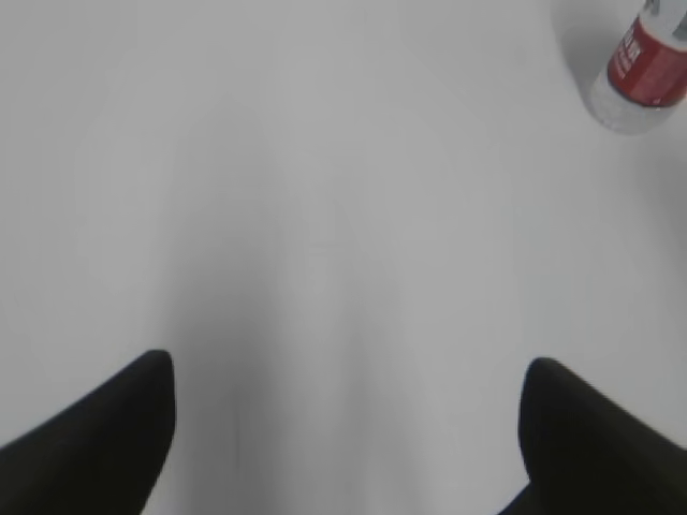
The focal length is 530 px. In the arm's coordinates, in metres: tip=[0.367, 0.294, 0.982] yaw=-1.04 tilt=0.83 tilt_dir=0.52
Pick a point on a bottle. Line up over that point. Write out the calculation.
Bottle: at (644, 70)
Going straight down, the gripper lands at: (345, 464)
Gap right in the image ≈ 0.203 m
Gap up in the image ≈ 0.249 m
Image right, in the arm's axes = (cos(yaw), sin(yaw)) = (cos(-1.04), sin(-1.04)) = (0.506, -0.862)
Image up, in the arm's axes = (-sin(yaw), cos(yaw)) = (0.862, 0.506)
Move = gap right × image right + gap up × image up = 0.203 × (0.506, -0.862) + 0.249 × (0.862, 0.506) = (0.317, -0.049) m
Target = tip + move = (0.367, 0.294) + (0.317, -0.049) = (0.684, 0.245) m
Length of the move = √(0.317² + (-0.049)²) = 0.321 m
Already lined up (within 0.02 m)? 0.321 ≥ 0.02, so no
